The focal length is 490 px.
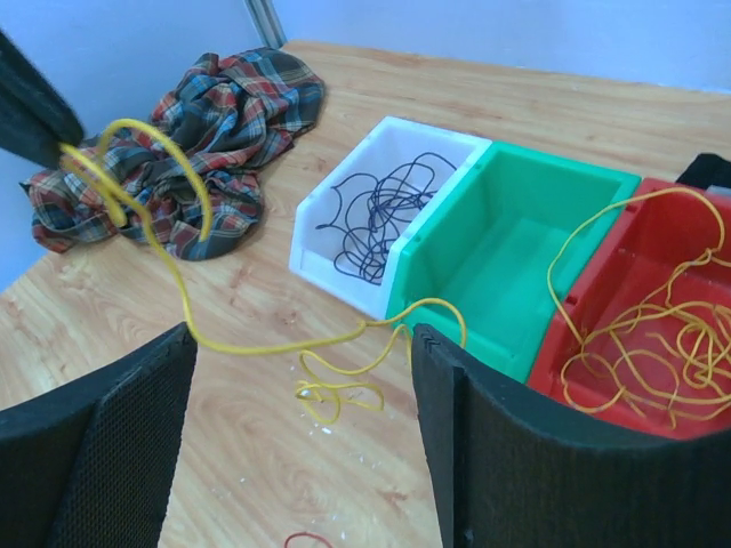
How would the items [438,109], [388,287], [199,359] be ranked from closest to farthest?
[388,287] < [199,359] < [438,109]

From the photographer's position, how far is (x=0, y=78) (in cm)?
9.7

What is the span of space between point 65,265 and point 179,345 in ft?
2.04

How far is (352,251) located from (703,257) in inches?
11.45

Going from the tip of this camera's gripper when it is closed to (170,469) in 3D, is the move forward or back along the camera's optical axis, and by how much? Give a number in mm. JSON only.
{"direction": "back", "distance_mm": 28}

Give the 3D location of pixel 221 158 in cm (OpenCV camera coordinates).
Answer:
(-17.5, -14.0, 57.9)

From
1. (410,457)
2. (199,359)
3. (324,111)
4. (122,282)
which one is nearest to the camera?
(410,457)

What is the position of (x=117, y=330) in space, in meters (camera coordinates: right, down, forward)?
(-0.281, 0.064, 0.532)

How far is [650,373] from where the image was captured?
364 millimetres

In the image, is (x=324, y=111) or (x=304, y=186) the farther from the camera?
(x=324, y=111)

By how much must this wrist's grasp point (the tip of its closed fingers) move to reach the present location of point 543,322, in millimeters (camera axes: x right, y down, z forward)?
(134, 13, 183)

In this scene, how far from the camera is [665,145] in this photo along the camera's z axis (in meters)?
0.49

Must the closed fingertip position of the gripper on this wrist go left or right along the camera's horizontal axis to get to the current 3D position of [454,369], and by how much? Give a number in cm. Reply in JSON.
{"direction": "right", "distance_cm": 3.7}

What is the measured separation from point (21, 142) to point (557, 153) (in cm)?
50.9

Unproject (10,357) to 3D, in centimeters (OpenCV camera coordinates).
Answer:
(-42.5, 10.1, 55.0)

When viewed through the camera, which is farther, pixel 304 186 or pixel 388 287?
pixel 304 186

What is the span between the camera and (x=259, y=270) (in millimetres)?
531

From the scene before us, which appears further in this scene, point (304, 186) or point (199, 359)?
point (304, 186)

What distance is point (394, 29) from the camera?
27.71 inches

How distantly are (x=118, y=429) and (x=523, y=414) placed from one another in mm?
72

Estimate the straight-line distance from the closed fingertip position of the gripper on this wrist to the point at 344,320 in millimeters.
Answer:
316

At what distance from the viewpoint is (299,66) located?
71.2 cm

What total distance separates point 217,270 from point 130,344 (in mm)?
123

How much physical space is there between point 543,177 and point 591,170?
40mm

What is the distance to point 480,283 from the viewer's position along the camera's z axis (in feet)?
1.47

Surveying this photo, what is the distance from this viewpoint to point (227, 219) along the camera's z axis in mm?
554

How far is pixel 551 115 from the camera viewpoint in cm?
55.9
